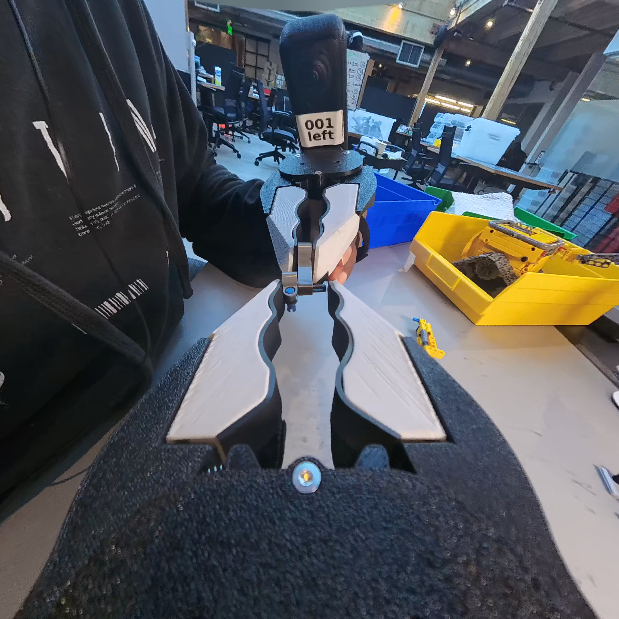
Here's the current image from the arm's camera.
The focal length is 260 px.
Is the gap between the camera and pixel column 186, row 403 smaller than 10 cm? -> yep
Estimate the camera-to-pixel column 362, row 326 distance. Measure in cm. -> 10.0 cm
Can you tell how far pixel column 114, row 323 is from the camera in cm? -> 18.3 cm
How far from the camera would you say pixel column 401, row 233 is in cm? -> 57.7 cm
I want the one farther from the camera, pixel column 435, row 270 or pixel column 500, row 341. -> pixel column 435, row 270
